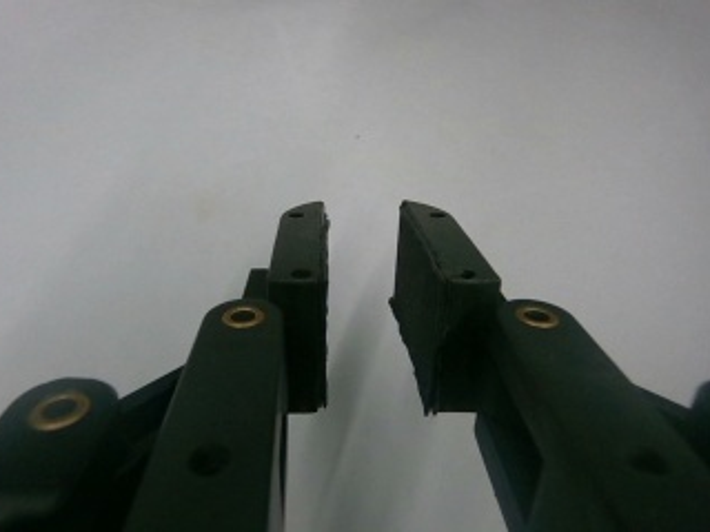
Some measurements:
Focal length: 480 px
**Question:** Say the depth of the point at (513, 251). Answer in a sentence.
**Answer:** From the viewpoint of this photo, the point at (513, 251) is 15.1 centimetres away.

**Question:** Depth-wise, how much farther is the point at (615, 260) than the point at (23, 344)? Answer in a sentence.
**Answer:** The front-to-back separation from the point at (23, 344) back to the point at (615, 260) is 3.9 centimetres.

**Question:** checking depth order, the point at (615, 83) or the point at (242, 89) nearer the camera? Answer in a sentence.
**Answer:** Of the point at (615, 83) and the point at (242, 89), the shallower in depth is the point at (242, 89).

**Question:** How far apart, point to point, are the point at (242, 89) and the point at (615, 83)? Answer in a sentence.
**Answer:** The point at (242, 89) and the point at (615, 83) are 14.8 centimetres apart.

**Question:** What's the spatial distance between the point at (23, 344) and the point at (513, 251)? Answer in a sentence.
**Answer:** Measured in 3D, the distance from the point at (23, 344) to the point at (513, 251) is 13.9 centimetres.

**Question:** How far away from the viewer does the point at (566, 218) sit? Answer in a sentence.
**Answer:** From the lens, the point at (566, 218) is about 16.1 centimetres away.

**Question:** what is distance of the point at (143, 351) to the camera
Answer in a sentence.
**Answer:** From where the picture was taken, the point at (143, 351) is about 12.0 centimetres away.

